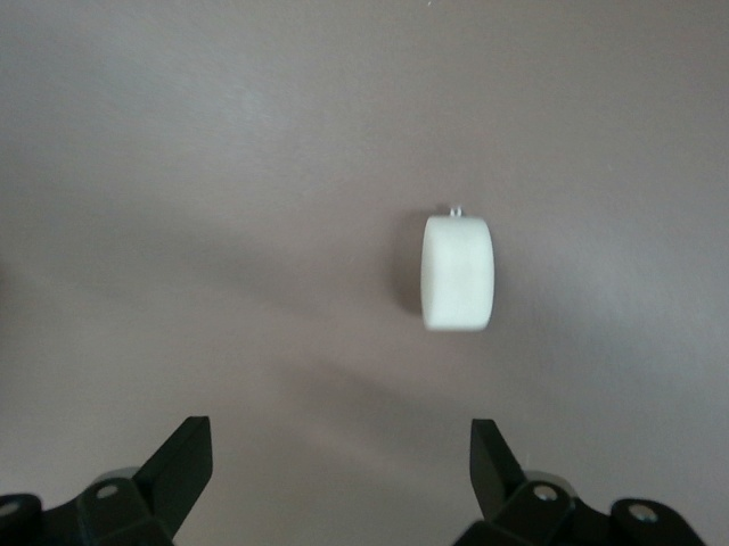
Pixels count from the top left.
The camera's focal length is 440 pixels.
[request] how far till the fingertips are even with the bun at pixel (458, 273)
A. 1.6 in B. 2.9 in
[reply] B.
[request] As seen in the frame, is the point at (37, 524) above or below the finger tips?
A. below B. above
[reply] A.
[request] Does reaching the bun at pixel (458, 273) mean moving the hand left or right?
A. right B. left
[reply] A.
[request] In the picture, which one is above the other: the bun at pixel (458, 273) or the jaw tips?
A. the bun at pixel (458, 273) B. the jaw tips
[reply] A.
